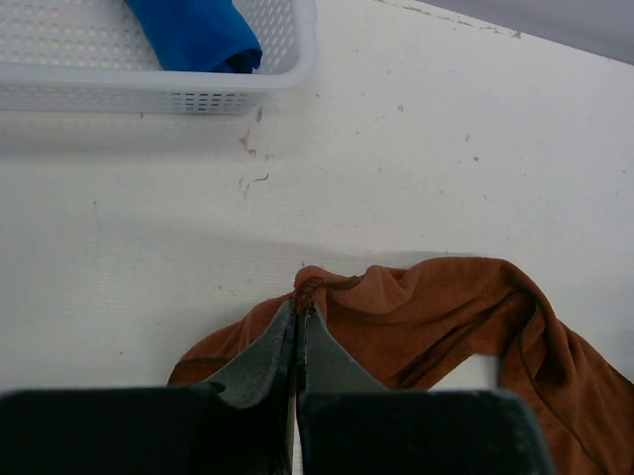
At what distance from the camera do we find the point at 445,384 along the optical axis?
14.74 inches

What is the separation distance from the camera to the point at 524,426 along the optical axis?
0.032 metres

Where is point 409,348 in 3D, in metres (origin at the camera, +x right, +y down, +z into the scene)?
(0.077, 0.097, 0.346)

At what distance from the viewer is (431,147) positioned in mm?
436

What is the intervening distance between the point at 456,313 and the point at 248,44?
30.0 centimetres

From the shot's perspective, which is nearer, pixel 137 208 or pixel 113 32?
pixel 137 208

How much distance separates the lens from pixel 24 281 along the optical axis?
291 mm

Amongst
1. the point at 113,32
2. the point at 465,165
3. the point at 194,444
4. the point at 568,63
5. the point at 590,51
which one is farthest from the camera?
the point at 590,51

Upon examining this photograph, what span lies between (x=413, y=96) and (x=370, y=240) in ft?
0.610

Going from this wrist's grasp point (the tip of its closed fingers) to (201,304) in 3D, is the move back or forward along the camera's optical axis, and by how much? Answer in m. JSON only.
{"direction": "forward", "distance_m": 0.177}

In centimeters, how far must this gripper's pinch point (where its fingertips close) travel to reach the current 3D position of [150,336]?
21.3

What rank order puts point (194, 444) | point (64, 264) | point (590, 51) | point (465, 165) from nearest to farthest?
point (194, 444)
point (64, 264)
point (465, 165)
point (590, 51)

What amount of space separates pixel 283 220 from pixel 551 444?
0.348 m

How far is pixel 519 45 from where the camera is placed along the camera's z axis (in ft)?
1.705

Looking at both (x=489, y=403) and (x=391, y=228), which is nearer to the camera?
(x=489, y=403)

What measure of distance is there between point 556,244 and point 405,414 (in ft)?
1.669

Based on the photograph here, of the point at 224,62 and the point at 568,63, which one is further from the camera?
the point at 568,63

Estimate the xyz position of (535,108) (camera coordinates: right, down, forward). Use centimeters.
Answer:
(27.8, -17.4, 50.2)

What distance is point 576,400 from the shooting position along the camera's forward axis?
382mm

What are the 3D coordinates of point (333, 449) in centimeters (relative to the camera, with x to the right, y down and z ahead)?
(0.1, 1.7, 3.0)

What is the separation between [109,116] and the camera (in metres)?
0.336

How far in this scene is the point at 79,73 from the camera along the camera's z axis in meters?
0.234

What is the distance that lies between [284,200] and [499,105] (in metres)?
0.313

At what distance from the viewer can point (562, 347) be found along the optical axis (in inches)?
14.44

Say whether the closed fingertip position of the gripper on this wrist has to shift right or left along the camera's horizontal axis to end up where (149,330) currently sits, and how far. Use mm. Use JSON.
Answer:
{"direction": "left", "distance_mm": 132}

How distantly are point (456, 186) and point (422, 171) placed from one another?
44 millimetres

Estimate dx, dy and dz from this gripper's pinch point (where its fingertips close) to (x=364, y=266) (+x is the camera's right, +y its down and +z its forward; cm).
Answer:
(4.8, 0.1, 23.0)
